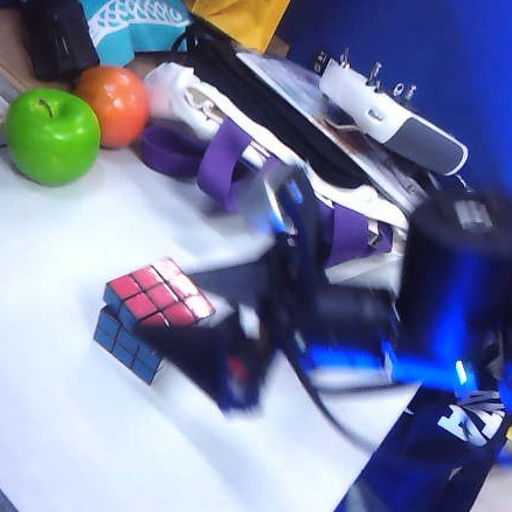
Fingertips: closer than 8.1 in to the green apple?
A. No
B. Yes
A. No
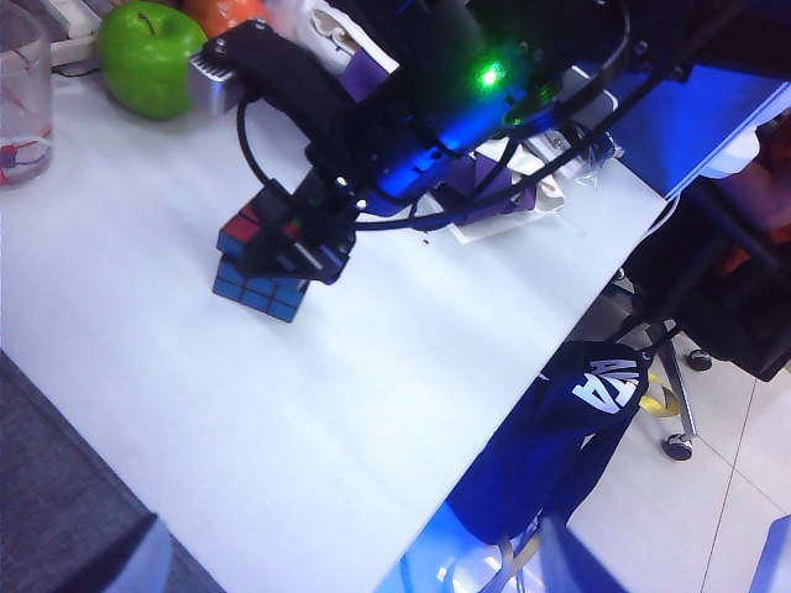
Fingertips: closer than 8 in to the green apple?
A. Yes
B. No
B. No
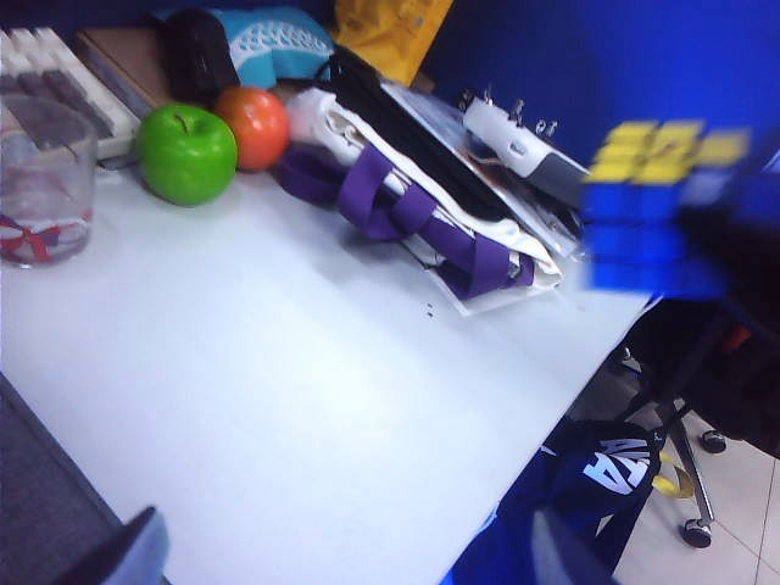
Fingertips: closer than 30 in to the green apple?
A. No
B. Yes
B. Yes
